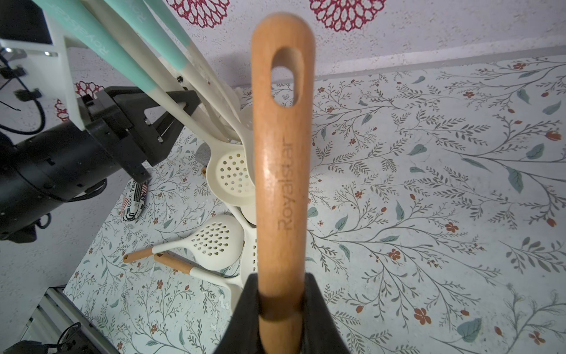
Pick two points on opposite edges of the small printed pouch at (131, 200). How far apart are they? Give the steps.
Actual span: about 6.2 cm
Endpoints: (123, 199), (144, 203)
Apparent span = sqrt((144 - 123)^2 + (203 - 199)^2) = 21 px
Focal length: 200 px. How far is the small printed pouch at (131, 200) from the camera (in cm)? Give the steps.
Depth = focal length * actual span / apparent span = 200 * 6.2 / 21 = 59.0 cm
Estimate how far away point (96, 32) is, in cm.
14.4
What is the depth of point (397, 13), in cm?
41.2
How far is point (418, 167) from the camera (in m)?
0.355
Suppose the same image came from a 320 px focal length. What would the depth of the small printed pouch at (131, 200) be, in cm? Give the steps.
Depth = focal length * actual span / apparent span = 320 * 6.2 / 21 = 94.5 cm
